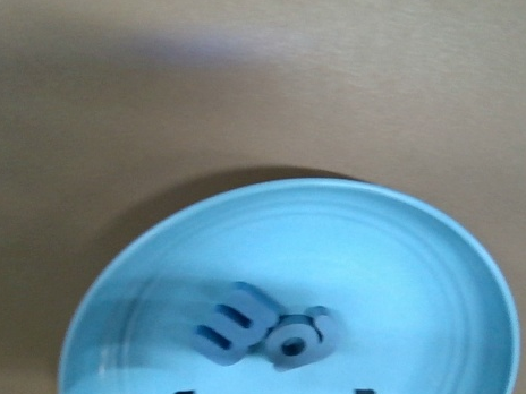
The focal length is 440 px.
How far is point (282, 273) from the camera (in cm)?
18.8
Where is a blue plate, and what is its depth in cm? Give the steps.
Position in the image: (418, 297)
Edge pixels: (64, 348), (518, 348)
Span in pixels = 518 - 64 = 454 px
Actual span ≈ 19.0 cm
Distance = focal length × actual span / span in pixels = 440 × 19.0 / 454 = 18.4 cm
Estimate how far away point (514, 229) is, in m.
0.202
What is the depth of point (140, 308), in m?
0.181
